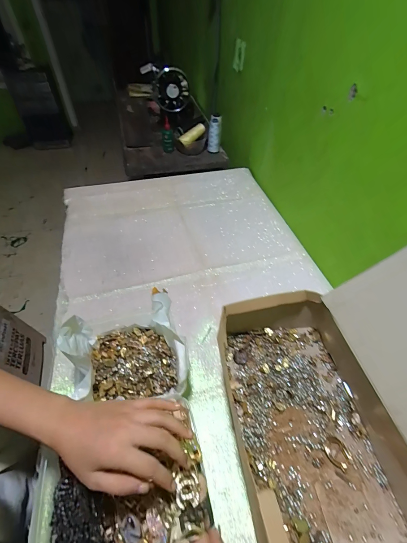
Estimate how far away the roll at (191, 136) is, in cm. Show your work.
Opposite edges: (181, 143), (204, 126)
Physical size ≈ 11.0 cm
Size in pixels = √((204 − 181)² + (143 − 126)²) = 29 px
Focal length ≈ 260 px
Depth = focal length × physical size ÷ size in pixels = 260 × 11.0 ÷ 29 = 98.6 cm
